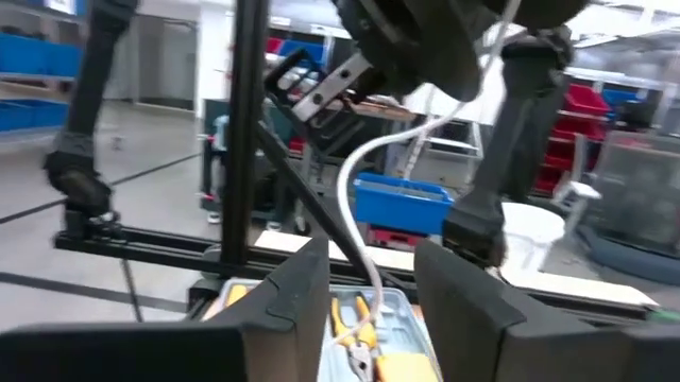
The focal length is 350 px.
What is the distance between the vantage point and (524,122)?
48.7 cm

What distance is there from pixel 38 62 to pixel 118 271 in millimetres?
2269

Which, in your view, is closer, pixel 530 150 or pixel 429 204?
pixel 429 204

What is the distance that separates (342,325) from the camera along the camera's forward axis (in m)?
0.41

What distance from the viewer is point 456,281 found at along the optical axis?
76mm

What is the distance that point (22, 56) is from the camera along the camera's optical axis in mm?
2654

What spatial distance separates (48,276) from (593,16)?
5970mm

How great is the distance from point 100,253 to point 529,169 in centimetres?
415.5

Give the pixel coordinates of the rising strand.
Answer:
[349,215]

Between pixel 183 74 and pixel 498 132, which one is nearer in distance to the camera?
pixel 498 132

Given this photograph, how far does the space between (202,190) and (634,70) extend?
5190 mm

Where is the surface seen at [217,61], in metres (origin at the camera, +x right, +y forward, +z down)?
(-1.744, 4.807, -1.854)

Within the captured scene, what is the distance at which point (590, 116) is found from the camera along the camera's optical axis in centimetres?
363.7

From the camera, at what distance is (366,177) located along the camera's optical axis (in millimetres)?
2161

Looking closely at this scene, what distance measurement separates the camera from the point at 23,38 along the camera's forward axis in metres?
2.64

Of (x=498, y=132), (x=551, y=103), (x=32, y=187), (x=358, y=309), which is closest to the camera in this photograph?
(x=358, y=309)

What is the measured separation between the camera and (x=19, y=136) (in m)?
3.03

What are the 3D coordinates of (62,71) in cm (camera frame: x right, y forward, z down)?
(-248.2, 302.3, -107.8)
